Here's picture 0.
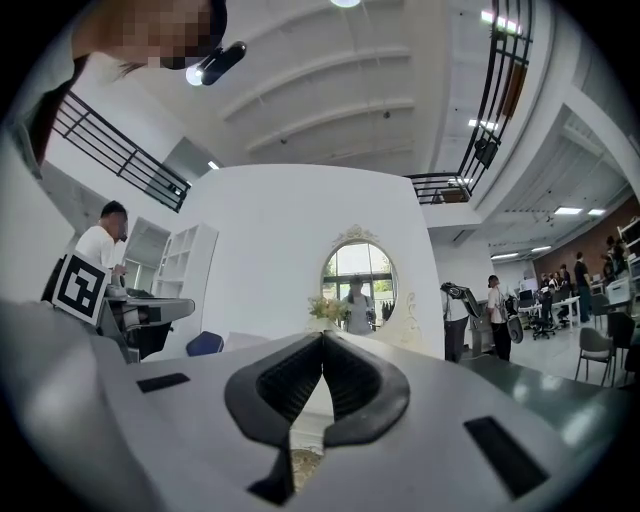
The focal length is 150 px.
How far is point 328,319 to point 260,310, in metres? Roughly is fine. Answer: ~0.54 meters.
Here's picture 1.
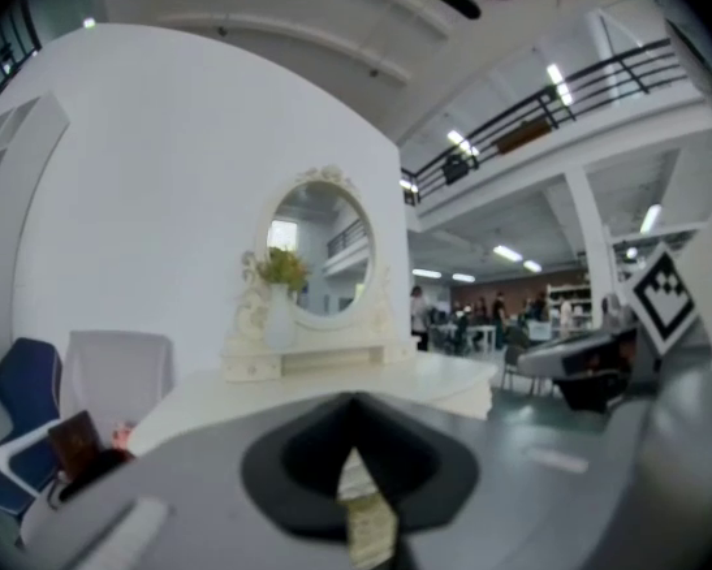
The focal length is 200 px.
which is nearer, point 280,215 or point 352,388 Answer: Point 352,388.
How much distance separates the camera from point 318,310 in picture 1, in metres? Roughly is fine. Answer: ~0.73 meters.
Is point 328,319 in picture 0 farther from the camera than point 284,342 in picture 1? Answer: Yes.
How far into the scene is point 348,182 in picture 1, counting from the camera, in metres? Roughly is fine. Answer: ~0.82 meters.
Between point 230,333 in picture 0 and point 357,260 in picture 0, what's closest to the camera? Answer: Point 357,260 in picture 0.
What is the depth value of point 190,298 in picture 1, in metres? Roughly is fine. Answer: ~0.53 meters.
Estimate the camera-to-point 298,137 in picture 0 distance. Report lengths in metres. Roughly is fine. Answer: ~3.83 meters.
